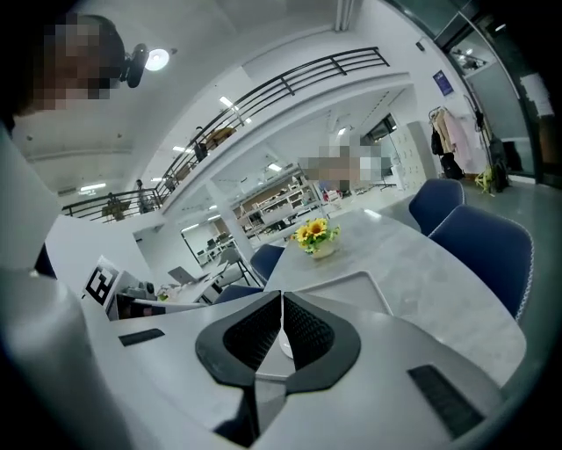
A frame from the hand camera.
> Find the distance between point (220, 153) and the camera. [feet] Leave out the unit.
8.3
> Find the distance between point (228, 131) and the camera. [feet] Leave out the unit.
9.0
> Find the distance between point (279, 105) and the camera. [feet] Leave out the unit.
6.6
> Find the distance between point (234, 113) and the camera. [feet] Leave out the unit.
8.0
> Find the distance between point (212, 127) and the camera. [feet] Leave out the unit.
9.1
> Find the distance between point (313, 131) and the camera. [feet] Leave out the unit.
11.0
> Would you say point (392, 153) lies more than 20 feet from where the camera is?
no
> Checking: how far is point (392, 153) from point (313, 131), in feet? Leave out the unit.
9.0
